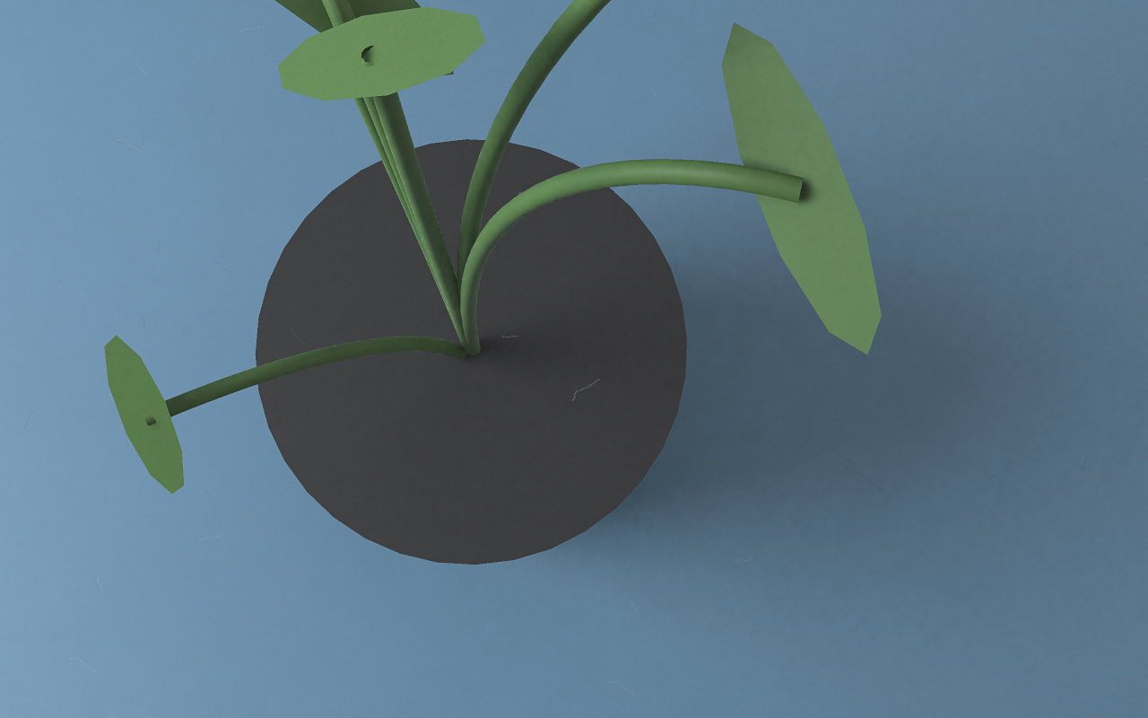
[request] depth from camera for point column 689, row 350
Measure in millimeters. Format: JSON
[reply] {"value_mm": 607}
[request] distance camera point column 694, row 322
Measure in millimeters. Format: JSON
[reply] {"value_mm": 608}
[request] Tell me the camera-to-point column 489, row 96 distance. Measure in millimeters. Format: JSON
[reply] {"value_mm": 622}
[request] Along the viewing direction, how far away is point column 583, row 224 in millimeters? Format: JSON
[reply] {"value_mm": 507}
